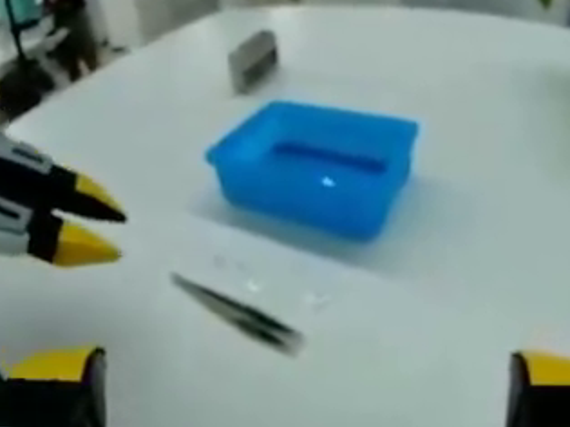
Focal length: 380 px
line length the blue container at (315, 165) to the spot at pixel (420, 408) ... 0.264 m
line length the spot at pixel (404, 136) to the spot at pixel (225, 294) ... 0.218 m
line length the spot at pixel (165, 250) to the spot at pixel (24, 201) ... 0.143 m
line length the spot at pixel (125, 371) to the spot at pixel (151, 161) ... 0.284 m
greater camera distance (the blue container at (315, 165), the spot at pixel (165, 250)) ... the blue container at (315, 165)
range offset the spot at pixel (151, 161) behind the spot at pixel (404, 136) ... 0.111 m
